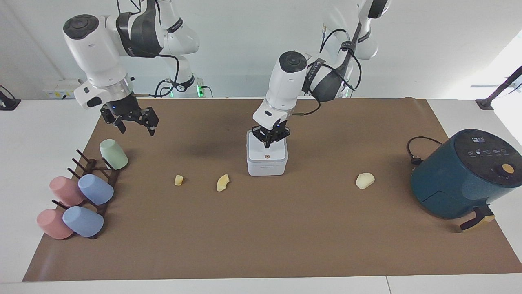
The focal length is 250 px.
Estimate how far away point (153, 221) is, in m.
0.878
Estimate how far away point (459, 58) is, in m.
1.851
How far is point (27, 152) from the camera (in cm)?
103.0
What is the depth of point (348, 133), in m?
1.122
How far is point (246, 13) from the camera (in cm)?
152.8
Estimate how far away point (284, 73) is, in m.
0.600
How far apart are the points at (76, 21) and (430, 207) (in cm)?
115.3
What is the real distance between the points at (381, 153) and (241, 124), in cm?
61.9
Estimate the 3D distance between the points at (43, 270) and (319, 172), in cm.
98.2
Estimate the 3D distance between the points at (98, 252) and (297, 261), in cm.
64.5
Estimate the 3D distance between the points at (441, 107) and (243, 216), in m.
1.111
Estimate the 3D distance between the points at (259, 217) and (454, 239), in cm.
68.0
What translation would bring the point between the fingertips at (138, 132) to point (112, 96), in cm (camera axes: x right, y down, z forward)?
2.1, -7.5, -17.3
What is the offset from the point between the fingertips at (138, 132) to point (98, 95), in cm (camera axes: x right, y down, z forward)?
0.1, -7.5, -19.4
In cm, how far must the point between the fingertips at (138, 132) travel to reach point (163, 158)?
26.5
